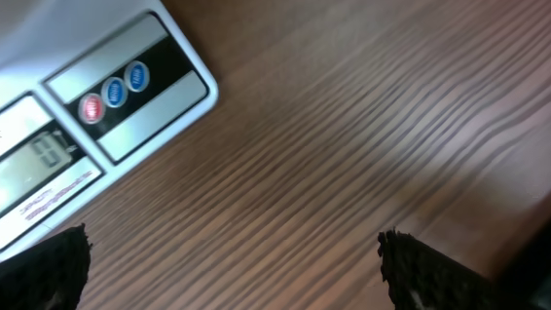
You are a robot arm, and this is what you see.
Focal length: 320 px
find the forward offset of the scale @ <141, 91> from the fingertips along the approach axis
3.6 inches
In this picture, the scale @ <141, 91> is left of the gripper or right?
Left
